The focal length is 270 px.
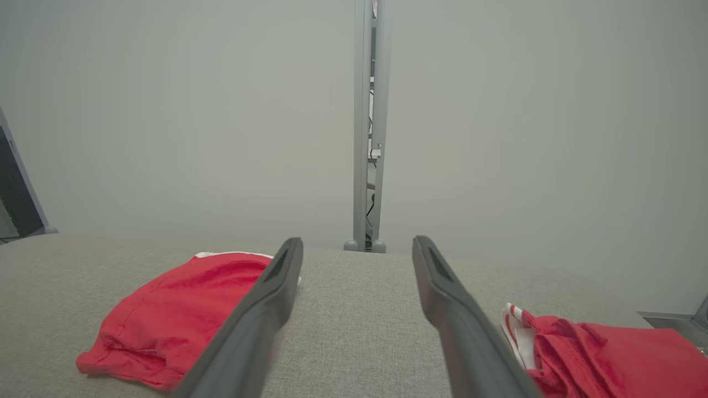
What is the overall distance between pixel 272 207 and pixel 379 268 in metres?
0.437

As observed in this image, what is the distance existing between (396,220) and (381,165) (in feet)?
0.502

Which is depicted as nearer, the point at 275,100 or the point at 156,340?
the point at 156,340

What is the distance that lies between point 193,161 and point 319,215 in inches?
14.10

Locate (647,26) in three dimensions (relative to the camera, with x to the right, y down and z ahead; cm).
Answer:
(59.4, -39.3, 50.5)

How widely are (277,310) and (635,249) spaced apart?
0.929 m

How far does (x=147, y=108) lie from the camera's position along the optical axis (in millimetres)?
674

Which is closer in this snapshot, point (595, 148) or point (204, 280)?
point (204, 280)

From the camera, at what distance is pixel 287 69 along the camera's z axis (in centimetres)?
62.4

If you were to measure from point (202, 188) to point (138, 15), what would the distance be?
0.422 metres

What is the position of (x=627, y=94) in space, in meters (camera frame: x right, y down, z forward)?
(0.582, -0.269, 0.549)

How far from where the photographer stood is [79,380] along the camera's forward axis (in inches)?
8.73

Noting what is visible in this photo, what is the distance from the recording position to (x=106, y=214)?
78.1cm

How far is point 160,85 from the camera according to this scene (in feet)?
2.147

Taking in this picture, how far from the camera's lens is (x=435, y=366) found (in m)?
0.230

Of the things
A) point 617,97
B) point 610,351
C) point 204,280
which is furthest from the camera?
point 617,97

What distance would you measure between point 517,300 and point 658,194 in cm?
61.9

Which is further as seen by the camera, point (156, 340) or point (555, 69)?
point (555, 69)

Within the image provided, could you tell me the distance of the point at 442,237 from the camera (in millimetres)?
720

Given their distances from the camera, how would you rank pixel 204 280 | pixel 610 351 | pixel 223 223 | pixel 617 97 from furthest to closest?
pixel 223 223
pixel 617 97
pixel 204 280
pixel 610 351

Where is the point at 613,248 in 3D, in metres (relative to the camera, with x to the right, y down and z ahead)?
(0.656, 0.071, 0.664)

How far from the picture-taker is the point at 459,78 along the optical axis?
595 mm

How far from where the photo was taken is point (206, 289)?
11.04 inches
